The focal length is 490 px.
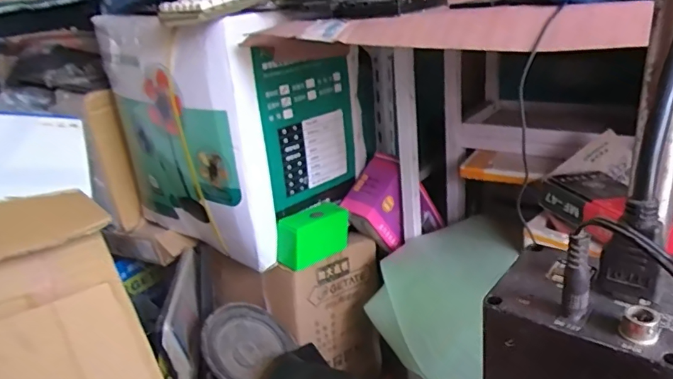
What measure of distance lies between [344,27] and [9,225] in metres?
0.57

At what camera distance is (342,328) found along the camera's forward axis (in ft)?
3.71

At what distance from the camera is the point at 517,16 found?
58.3cm

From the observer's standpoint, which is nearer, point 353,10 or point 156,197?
point 353,10

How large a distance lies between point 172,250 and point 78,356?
0.54 meters

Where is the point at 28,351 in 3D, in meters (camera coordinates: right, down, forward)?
(-0.446, 0.235, 0.715)

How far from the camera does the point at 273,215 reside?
997 mm

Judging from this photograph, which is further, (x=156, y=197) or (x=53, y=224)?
(x=156, y=197)

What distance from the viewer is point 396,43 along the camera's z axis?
2.091 ft

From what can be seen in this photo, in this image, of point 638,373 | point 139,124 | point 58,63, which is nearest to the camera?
point 638,373

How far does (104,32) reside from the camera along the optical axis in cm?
104.3

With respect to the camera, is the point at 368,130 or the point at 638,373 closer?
the point at 638,373

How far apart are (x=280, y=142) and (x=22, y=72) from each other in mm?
1011

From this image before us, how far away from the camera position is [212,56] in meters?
0.85

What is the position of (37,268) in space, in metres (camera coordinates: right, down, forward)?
(-0.468, 0.125, 0.777)

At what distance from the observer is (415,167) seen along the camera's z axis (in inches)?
42.12

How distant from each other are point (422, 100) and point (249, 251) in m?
0.59

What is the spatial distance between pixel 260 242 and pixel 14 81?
1.03 meters

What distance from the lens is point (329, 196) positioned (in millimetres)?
1117

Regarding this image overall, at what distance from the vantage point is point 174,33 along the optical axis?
88.1 cm

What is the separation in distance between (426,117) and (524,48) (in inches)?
29.36

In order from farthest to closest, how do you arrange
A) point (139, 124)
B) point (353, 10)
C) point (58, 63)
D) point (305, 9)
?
point (58, 63)
point (139, 124)
point (305, 9)
point (353, 10)

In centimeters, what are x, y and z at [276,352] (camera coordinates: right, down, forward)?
(-13.1, 35.7, 106.5)
